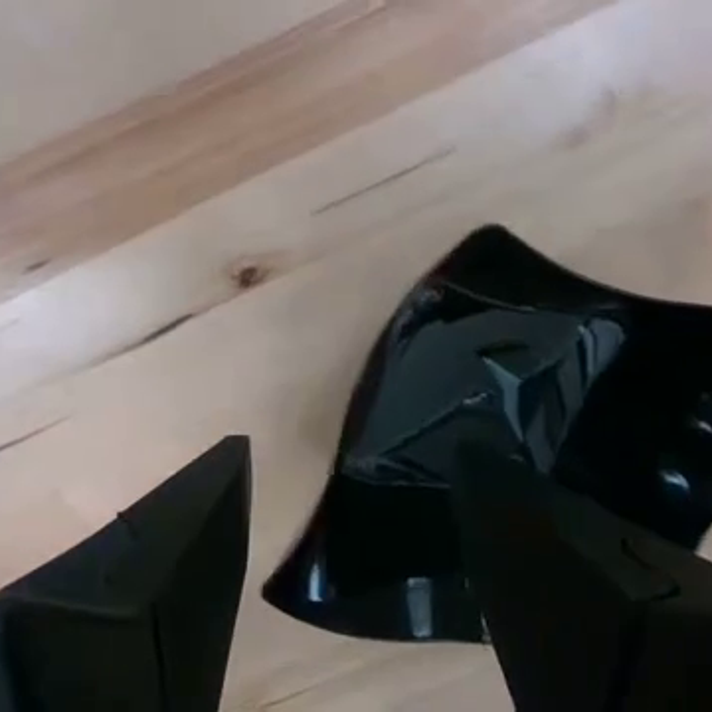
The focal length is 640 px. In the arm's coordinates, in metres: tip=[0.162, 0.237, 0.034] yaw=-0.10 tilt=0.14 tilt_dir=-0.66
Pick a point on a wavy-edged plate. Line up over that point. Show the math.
Wavy-edged plate: pixel (570, 465)
Going straight down, the gripper lands at: (364, 467)
Gap right in the picture ≈ 0.036 m
Gap up in the picture ≈ 0.000 m
Picture right, in the arm's axes = (cos(yaw), sin(yaw)) = (cos(-0.10), sin(-0.10)) = (0.995, -0.100)
Picture up, in the arm's axes = (-sin(yaw), cos(yaw)) = (0.100, 0.995)
Move = gap right · picture right + gap up · picture up = 0.036 · (0.995, -0.100) + 0.000 · (0.100, 0.995) = (0.036, -0.004) m
Target = tip + move = (0.162, 0.237) + (0.036, -0.004) = (0.198, 0.233) m
Length of the move = √(0.036² + (-0.004)²) = 0.036 m
Lined up before moving (within 0.02 m)? 0.036 ≥ 0.02, so no
